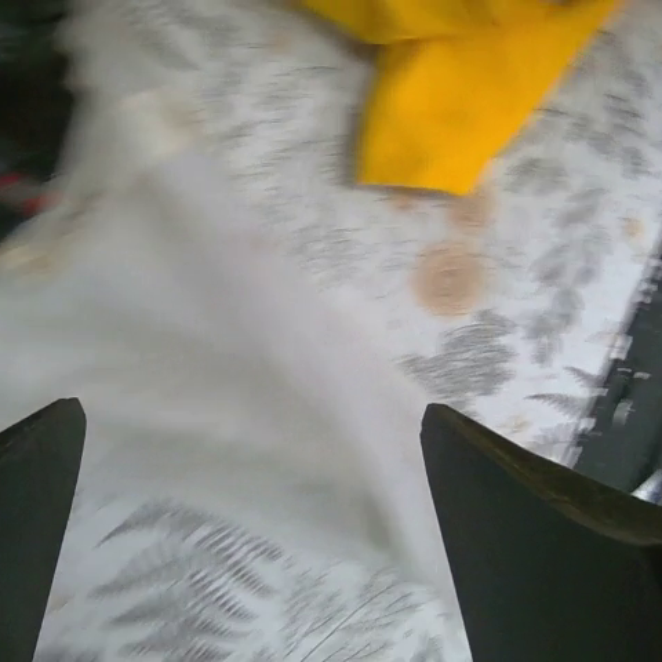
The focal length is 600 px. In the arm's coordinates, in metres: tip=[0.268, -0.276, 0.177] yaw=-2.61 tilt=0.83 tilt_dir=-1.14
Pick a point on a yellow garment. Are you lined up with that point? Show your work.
Yellow garment: pixel (448, 83)
Going straight down, the gripper lands at: (223, 357)
Error right in the picture ≈ 0.108 m
Error up in the picture ≈ 0.137 m
Picture right, in the arm's axes = (cos(yaw), sin(yaw)) = (cos(-2.61), sin(-2.61)) = (-0.862, -0.507)
Picture up, in the arm's axes = (-sin(yaw), cos(yaw)) = (0.507, -0.862)
Move = error right × picture right + error up × picture up = 0.108 × (-0.862, -0.507) + 0.137 × (0.507, -0.862) = (-0.024, -0.173) m
Goal = tip + move = (0.268, -0.276) + (-0.024, -0.173) = (0.244, -0.449) m
Distance to move = √((-0.024)² + (-0.173)²) = 0.175 m
Lined up (within 0.02 m)? 0.175 ≥ 0.02, so no
